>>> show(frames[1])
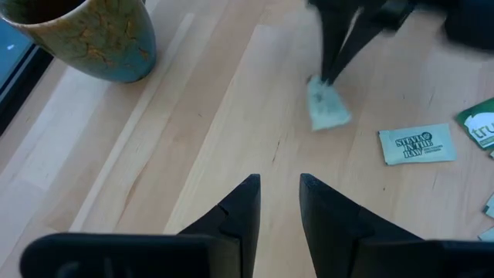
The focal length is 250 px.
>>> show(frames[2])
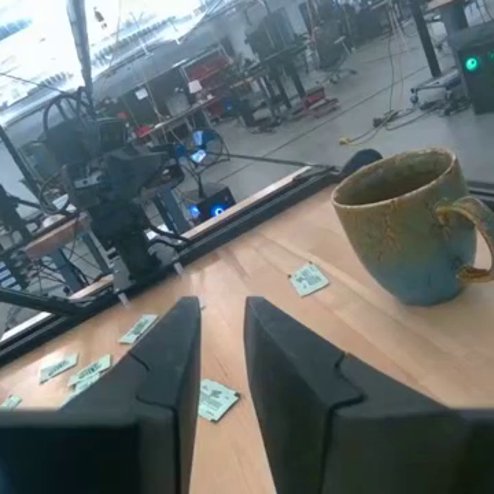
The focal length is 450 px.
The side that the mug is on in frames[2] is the right.
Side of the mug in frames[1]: left.
